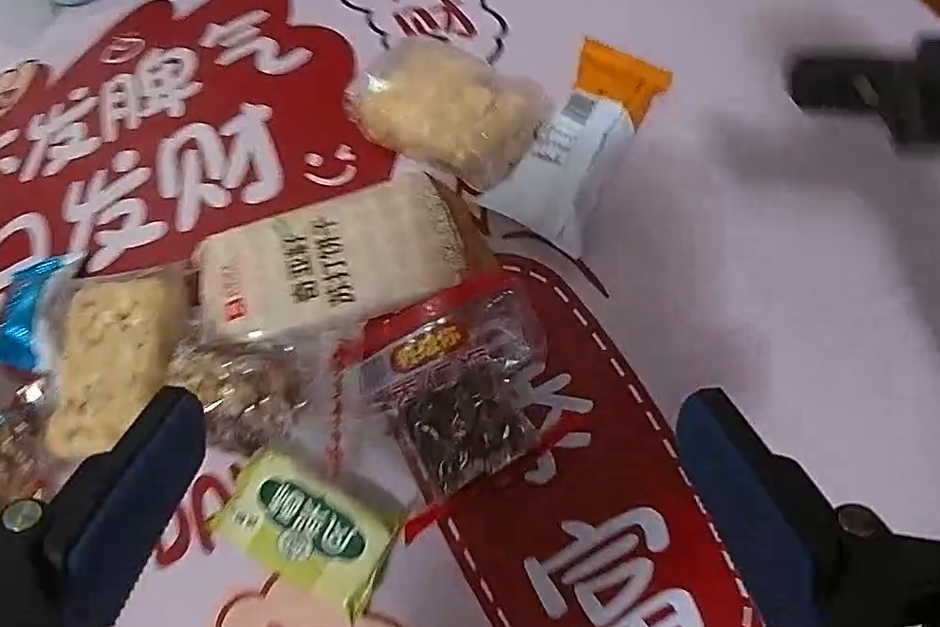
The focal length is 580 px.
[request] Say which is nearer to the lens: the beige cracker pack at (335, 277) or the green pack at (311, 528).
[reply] The green pack
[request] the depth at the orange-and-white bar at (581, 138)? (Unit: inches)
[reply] 10.4 inches
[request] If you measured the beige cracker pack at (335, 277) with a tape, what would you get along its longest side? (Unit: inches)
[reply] 4.7 inches
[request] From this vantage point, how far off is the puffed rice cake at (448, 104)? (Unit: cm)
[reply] 26.6 centimeters
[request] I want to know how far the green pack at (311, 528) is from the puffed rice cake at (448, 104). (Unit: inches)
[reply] 7.5 inches
